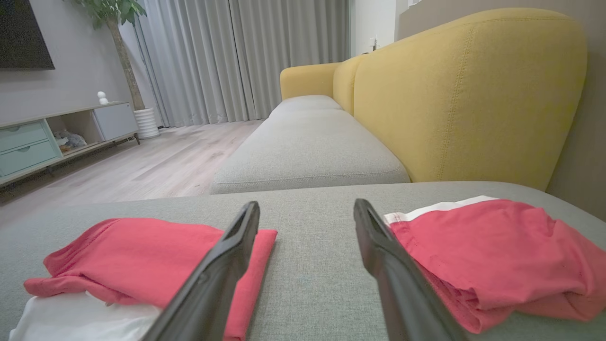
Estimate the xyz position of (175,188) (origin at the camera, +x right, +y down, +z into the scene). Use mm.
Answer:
(-802, -5, 1464)

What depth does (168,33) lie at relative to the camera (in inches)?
126.84

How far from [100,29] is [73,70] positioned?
725 millimetres

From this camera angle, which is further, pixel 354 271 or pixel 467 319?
pixel 354 271

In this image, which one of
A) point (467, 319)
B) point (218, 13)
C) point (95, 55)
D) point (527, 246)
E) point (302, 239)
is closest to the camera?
point (467, 319)

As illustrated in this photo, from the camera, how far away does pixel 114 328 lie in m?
0.186

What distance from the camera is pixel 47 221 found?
42.4 centimetres

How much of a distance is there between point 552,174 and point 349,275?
639 mm

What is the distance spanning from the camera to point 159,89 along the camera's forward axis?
3.533 m

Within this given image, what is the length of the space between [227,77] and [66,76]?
1858 mm

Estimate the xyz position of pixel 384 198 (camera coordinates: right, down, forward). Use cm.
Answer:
(13.5, 1.5, 38.9)

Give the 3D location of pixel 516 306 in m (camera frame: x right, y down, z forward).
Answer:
(0.166, 0.091, 0.173)

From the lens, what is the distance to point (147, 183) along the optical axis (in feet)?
5.252

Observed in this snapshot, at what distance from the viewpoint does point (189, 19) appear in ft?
10.315

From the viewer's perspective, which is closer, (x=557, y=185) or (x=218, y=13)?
(x=557, y=185)

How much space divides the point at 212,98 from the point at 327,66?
1.948 metres

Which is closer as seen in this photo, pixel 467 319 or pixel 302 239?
pixel 467 319

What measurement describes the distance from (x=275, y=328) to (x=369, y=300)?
8.7cm

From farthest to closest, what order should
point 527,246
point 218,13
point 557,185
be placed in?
point 218,13 → point 557,185 → point 527,246

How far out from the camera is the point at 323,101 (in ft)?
6.636

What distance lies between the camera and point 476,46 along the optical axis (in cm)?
44.4

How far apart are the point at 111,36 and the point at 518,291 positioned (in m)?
4.086

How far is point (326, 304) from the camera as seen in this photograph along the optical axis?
0.687 ft
